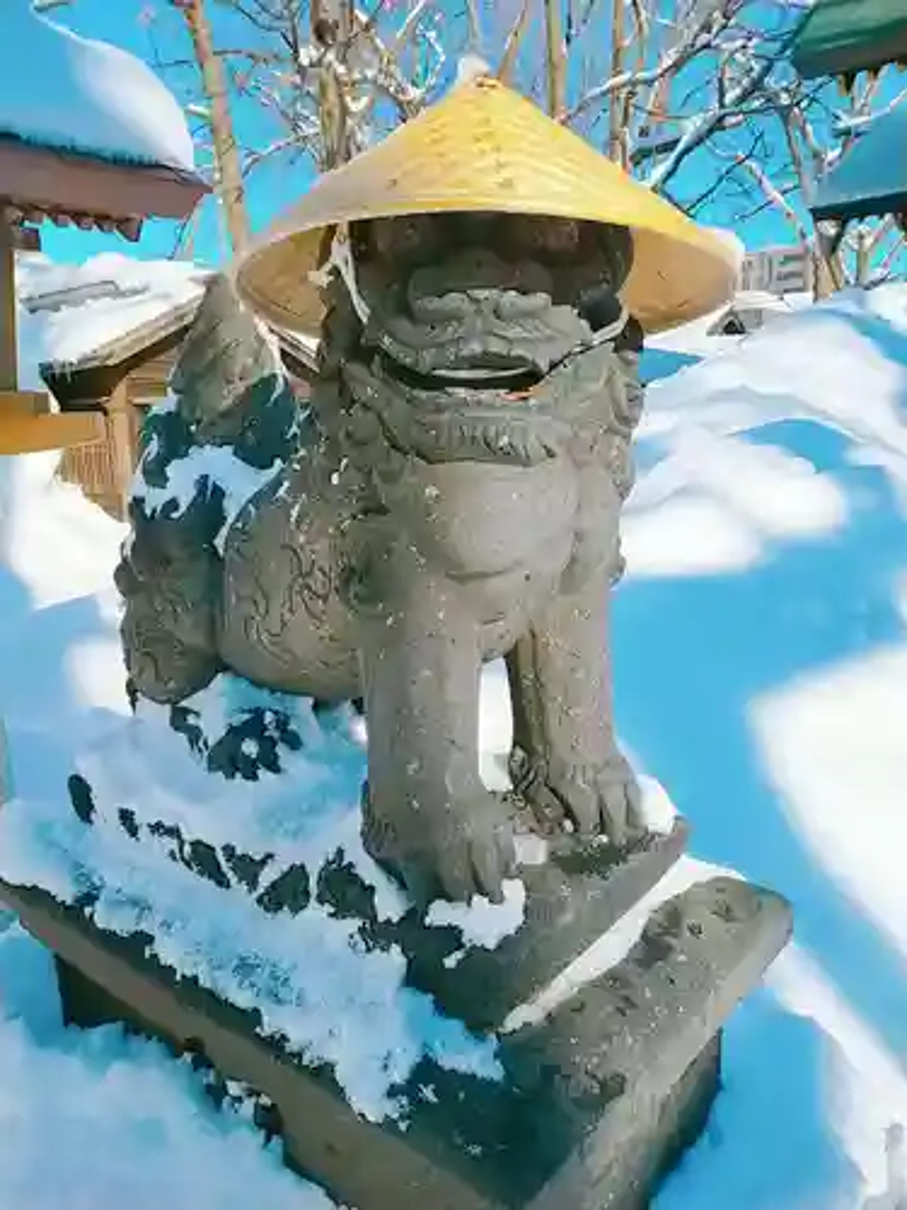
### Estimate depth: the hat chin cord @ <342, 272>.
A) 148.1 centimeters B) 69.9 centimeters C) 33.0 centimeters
A

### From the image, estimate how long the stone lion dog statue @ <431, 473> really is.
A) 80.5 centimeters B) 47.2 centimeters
A

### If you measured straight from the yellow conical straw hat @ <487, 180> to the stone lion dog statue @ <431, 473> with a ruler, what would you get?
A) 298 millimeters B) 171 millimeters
A

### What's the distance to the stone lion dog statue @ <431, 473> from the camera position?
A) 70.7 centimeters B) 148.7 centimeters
B

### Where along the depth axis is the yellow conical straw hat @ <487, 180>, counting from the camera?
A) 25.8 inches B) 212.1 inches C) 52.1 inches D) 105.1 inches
C

